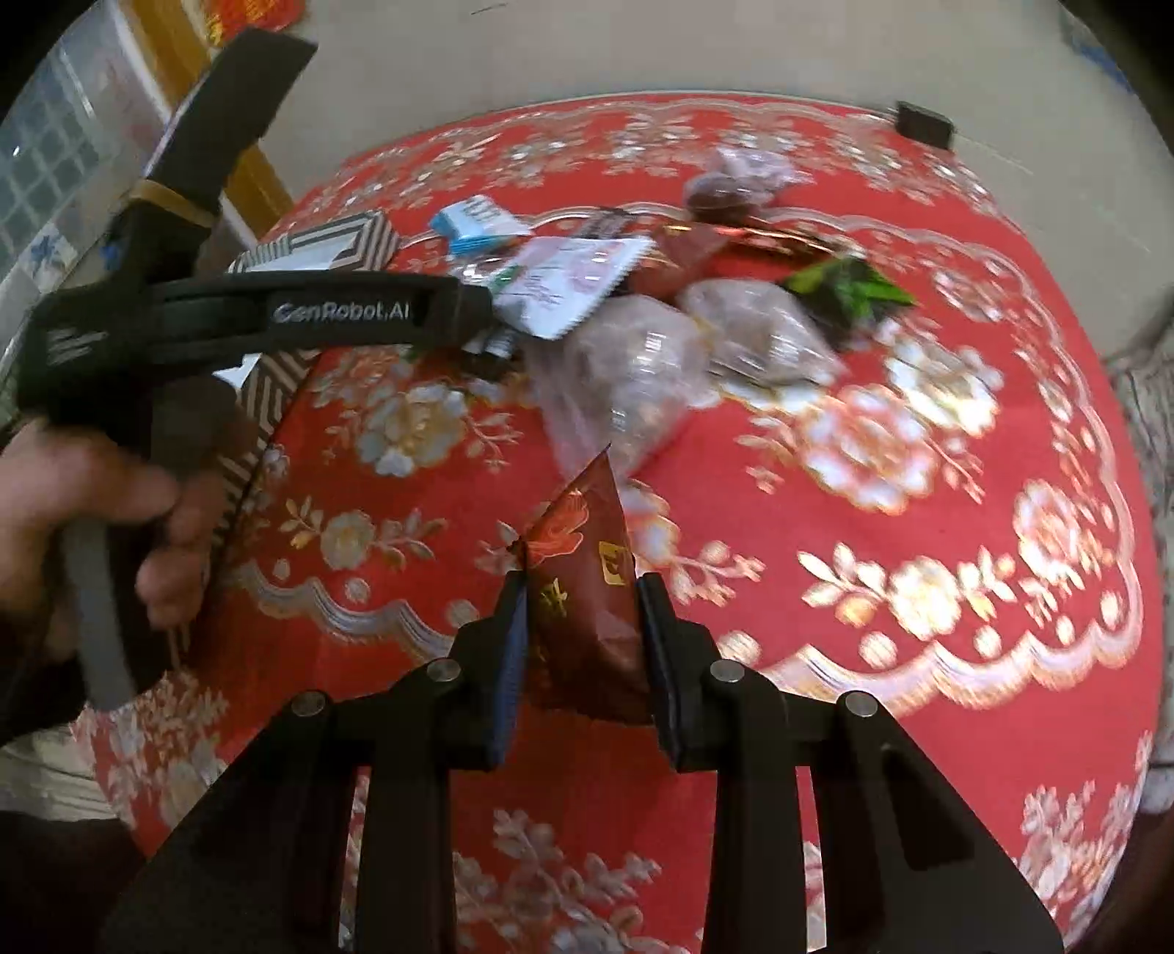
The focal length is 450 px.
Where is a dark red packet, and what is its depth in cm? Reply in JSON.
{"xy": [585, 667], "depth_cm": 10.1}
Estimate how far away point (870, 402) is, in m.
0.161
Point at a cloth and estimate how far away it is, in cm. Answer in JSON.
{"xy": [927, 531], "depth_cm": 13.3}
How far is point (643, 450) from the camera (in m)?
0.152
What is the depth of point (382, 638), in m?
0.157
